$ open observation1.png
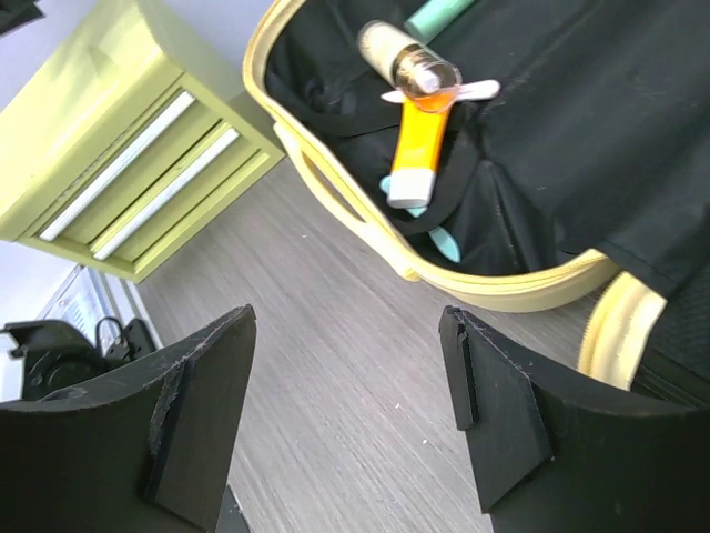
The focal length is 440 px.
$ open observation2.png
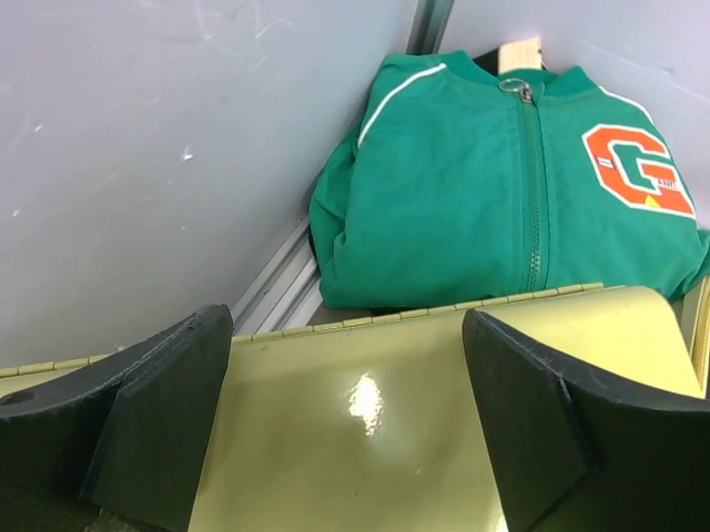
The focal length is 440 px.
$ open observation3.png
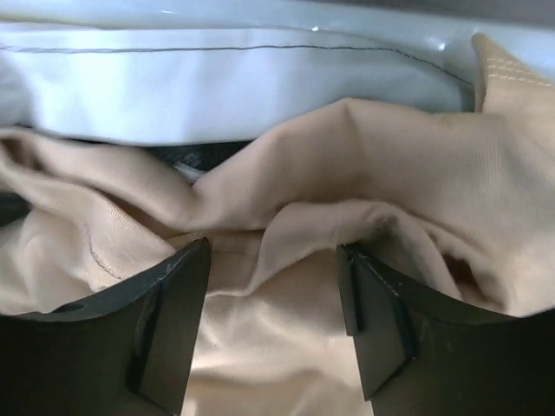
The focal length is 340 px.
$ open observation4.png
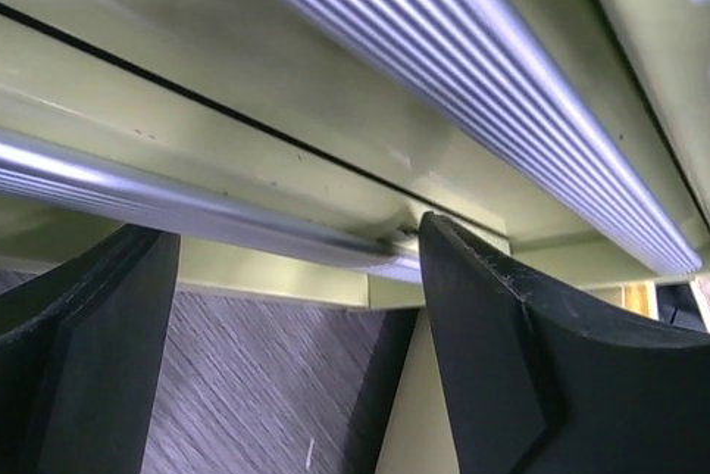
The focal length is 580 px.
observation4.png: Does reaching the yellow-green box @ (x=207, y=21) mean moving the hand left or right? left
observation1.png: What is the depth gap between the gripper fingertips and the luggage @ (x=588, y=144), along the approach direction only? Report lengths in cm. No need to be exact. approximately 19 centimeters
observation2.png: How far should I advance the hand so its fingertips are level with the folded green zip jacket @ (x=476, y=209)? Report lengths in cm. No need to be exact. approximately 14 centimeters
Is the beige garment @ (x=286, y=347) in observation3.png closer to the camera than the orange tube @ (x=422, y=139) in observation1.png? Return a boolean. true
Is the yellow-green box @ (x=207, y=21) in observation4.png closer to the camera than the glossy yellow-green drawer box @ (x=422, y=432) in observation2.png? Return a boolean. true
